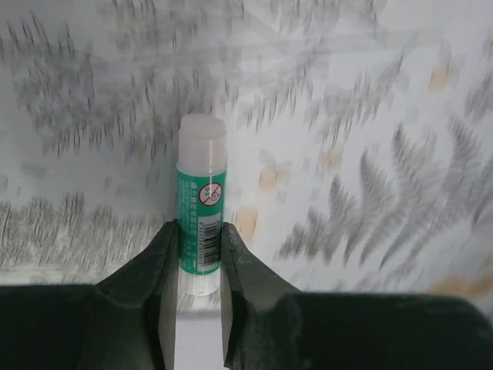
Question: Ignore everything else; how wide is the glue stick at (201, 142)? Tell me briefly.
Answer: About 1.7 centimeters across.

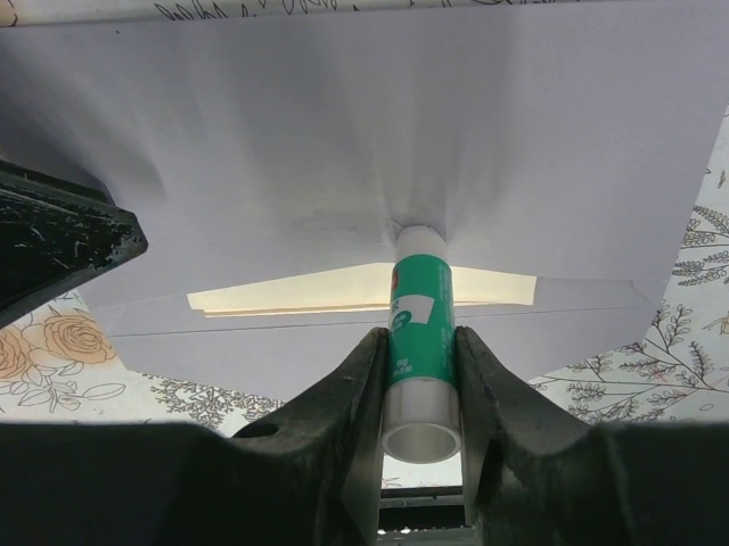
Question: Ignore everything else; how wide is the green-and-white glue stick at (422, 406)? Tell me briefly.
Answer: About 1.7 centimeters across.

